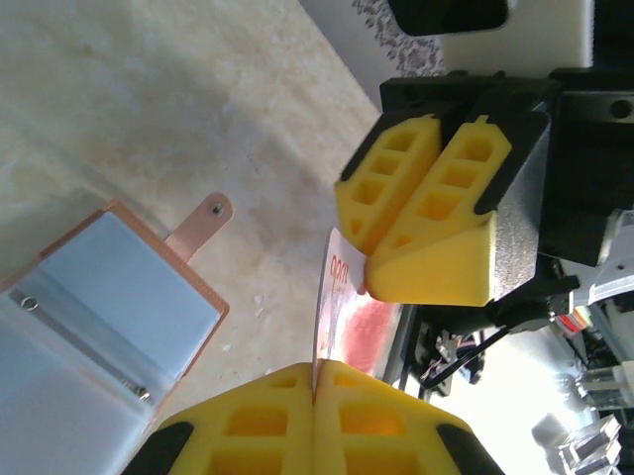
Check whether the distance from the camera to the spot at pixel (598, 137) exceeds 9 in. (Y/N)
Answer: N
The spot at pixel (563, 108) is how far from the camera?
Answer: 0.131 m
